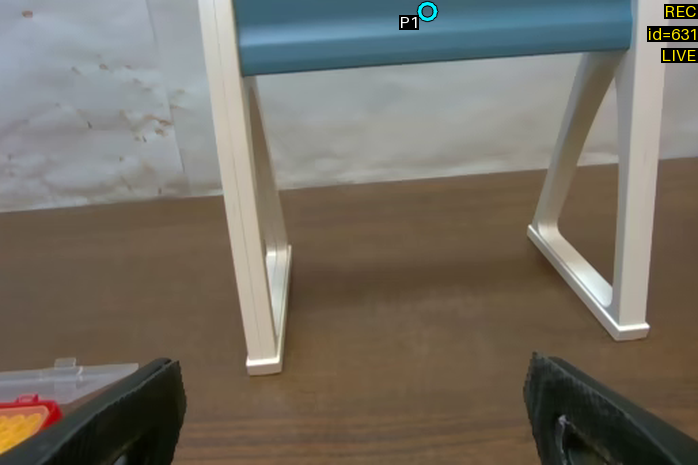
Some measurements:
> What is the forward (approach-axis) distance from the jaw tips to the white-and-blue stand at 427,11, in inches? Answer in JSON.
{"estimate_in": 9.9}
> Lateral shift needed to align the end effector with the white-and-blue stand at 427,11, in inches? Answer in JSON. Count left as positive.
{"left_in": -1.6}
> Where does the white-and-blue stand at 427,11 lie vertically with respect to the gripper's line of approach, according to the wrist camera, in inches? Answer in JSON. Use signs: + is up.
{"up_in": 2.3}
